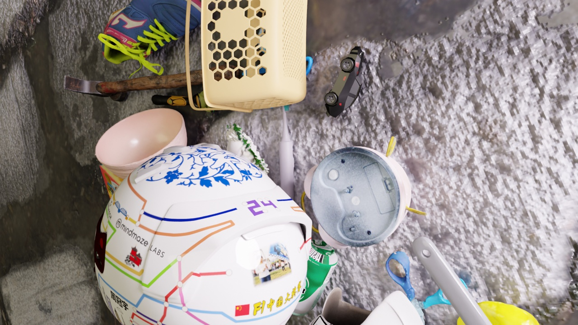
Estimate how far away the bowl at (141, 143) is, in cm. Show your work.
Opposite edges: (99, 161), (183, 117)
Real size across the view: about 16.0 cm
Size in the image = sqrt((183 - 99)^2 + (161 - 117)^2) = 95 px
Focal length: about 410 px
Depth = focal length * real size / size in the image = 410 * 16.0 / 95 = 69.1 cm
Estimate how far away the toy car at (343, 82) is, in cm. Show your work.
Opposite edges: (361, 48), (329, 115)
Real size across the view: about 9.2 cm
Size in the image = sqrt((361 - 329)^2 + (115 - 48)^2) = 74 px
Depth = focal length * real size / size in the image = 410 * 9.2 / 74 = 51.0 cm
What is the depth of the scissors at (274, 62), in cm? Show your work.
Opposite edges: (269, 22), (268, 108)
Real size across the view: about 12.2 cm
Size in the image = sqrt((269 - 268)^2 + (108 - 22)^2) = 86 px
Depth = focal length * real size / size in the image = 410 * 12.2 / 86 = 58.2 cm
